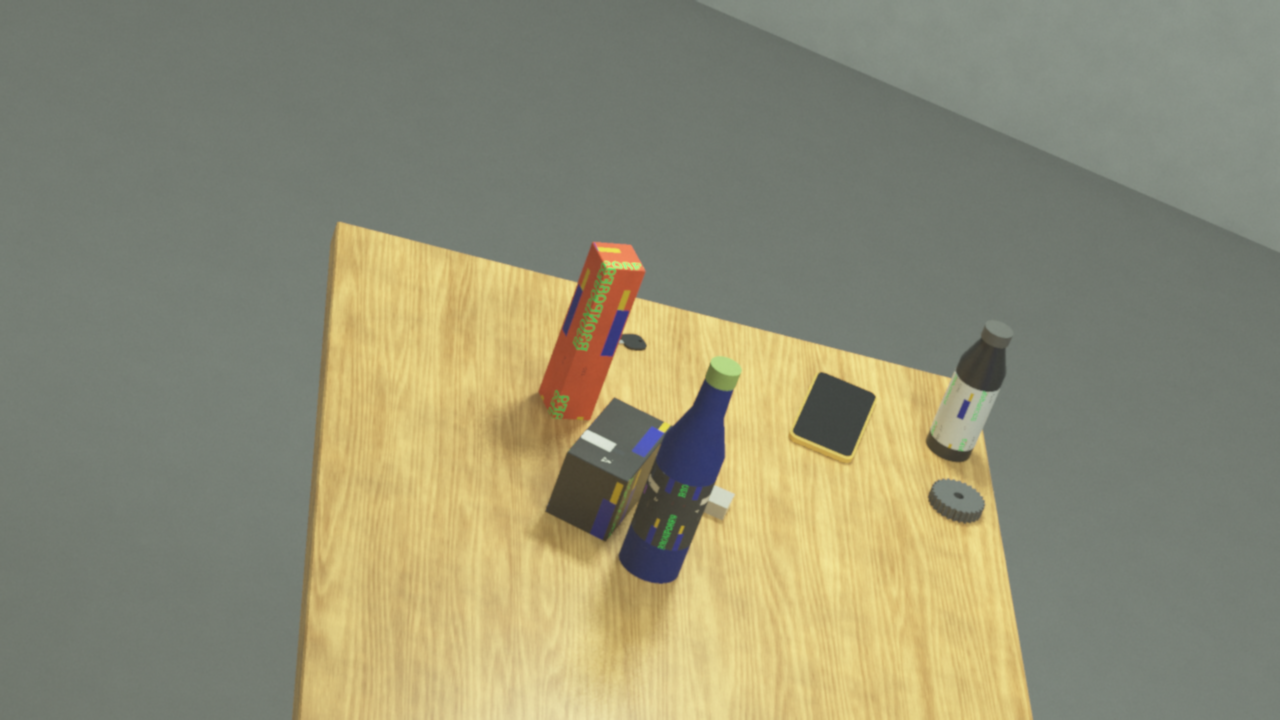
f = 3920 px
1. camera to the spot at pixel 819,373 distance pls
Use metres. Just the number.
4.04
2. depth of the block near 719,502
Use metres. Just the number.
3.77
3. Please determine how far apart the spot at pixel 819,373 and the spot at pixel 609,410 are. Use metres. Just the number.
0.37
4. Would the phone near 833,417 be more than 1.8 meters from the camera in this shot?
yes
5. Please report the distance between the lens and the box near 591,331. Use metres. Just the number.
3.78
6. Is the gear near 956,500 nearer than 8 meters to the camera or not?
yes
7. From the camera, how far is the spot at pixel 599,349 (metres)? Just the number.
3.80
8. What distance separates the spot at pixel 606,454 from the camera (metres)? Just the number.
3.67
